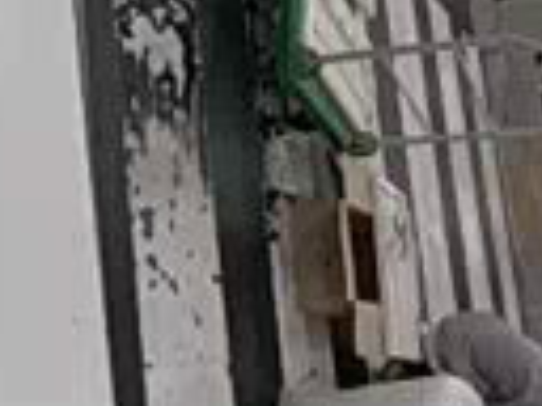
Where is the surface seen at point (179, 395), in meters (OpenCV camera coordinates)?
(-0.204, 0.436, 2.122)

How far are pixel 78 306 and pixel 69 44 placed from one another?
17.3 cm

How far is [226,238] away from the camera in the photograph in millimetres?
2464

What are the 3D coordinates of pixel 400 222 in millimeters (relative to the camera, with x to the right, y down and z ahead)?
(470, 66, 3329)

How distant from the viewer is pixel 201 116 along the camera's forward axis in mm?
2433

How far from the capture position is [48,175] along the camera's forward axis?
565 mm

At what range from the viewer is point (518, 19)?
671.3 centimetres

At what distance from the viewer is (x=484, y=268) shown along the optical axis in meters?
5.69

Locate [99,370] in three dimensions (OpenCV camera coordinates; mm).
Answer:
(-105, 103, 577)

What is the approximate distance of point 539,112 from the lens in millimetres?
7676

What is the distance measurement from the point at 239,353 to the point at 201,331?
0.21 metres

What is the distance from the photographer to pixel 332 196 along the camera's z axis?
3238mm

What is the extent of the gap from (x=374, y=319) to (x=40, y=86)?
2.41 metres

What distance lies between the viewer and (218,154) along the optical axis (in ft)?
8.23

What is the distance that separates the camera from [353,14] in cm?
318.5
